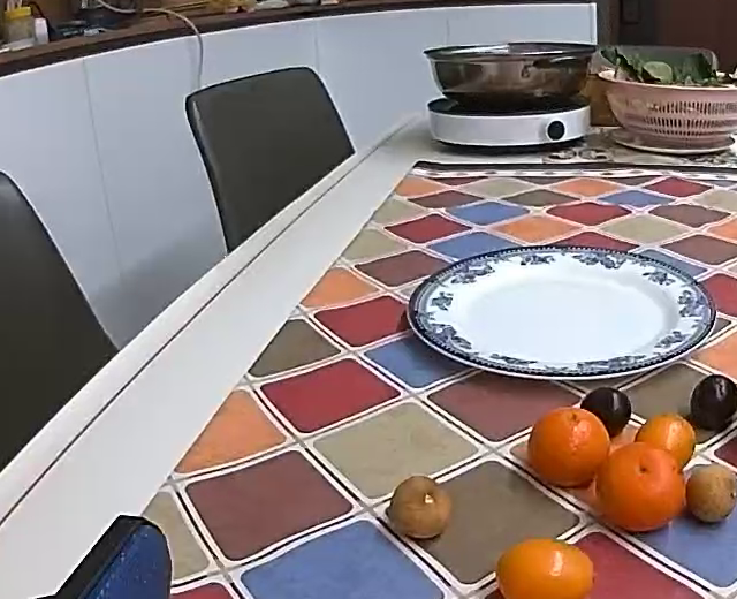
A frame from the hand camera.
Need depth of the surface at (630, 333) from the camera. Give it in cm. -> Around 45.6cm.
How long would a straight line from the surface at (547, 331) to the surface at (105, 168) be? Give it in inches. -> Around 39.3in.
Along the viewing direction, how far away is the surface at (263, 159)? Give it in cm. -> Around 108.6cm.
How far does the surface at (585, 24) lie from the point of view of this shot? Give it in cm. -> Around 196.9cm.
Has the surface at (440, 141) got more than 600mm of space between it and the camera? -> Yep.
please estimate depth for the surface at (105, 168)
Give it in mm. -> Around 1221mm.
